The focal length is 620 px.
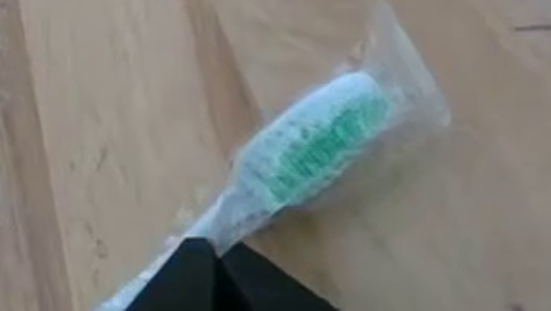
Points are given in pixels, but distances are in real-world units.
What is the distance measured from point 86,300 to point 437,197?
63 mm

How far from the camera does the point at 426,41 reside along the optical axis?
0.122m

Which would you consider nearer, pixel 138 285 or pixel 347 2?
pixel 138 285

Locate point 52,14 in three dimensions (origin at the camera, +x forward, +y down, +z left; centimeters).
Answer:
(14.4, -3.5, 5.5)

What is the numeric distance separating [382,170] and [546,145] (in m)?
0.025

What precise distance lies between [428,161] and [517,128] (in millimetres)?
15

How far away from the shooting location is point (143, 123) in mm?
124

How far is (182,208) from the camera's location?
0.114 m

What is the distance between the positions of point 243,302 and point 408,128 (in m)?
0.048

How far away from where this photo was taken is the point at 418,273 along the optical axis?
0.102 m

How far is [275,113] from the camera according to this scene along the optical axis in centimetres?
12.0

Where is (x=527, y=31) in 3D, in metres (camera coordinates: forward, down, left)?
(0.120, -0.022, -0.043)

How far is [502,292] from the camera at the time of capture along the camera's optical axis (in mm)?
99

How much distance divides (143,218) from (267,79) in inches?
1.45

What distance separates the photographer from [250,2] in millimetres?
134

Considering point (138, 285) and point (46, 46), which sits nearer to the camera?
point (138, 285)

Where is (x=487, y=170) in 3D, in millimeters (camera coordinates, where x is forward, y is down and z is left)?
(109, 2, -33)

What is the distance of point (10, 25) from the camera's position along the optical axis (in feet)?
0.477

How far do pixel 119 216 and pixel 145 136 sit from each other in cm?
1.8

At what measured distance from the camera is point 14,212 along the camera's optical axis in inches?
4.71

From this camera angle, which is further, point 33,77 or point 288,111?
point 33,77
